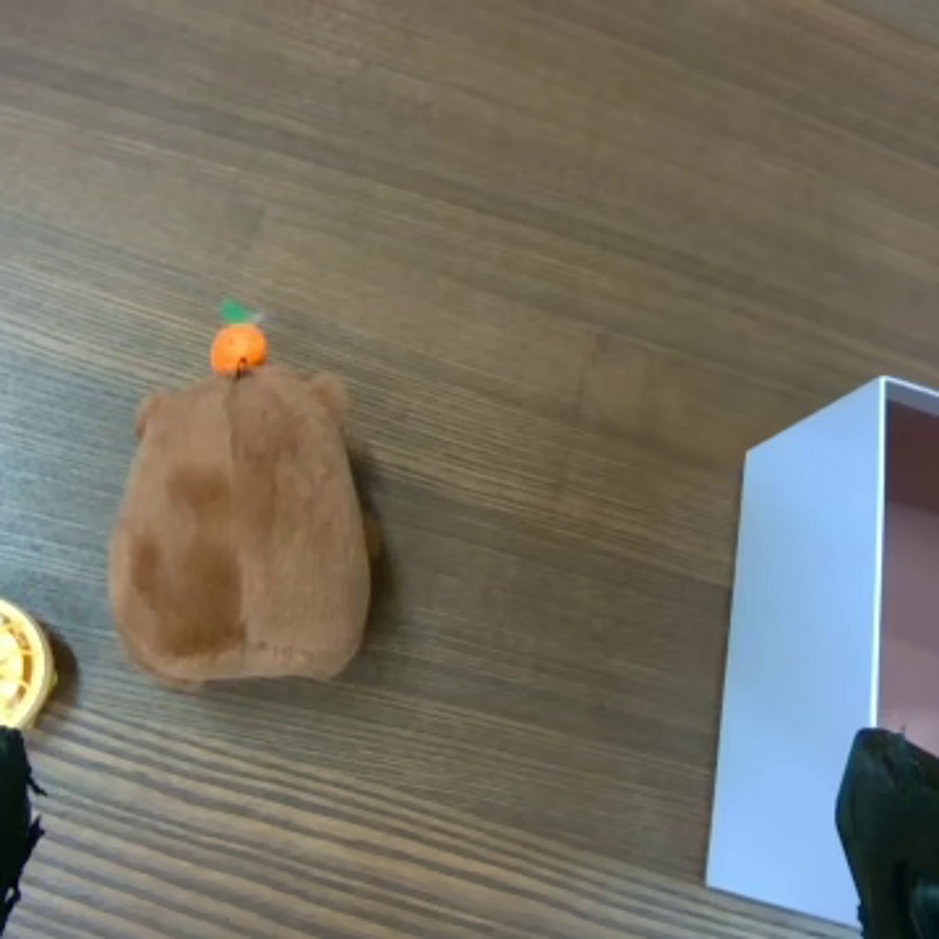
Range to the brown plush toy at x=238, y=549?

25.3 cm

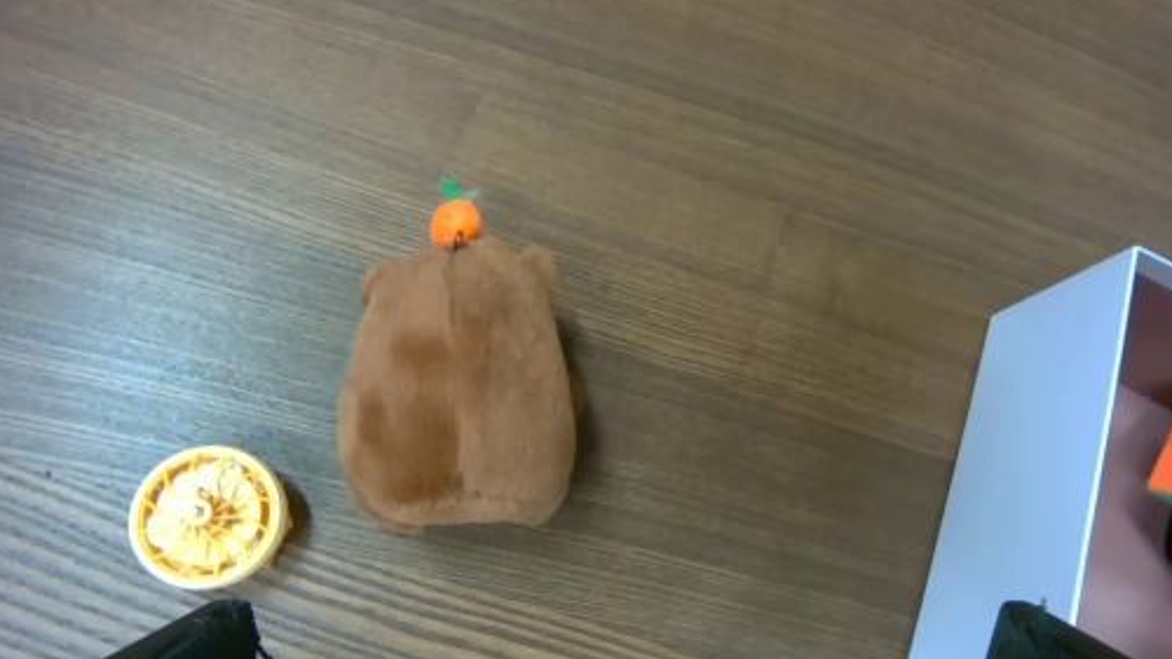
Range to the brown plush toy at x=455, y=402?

24.9 cm

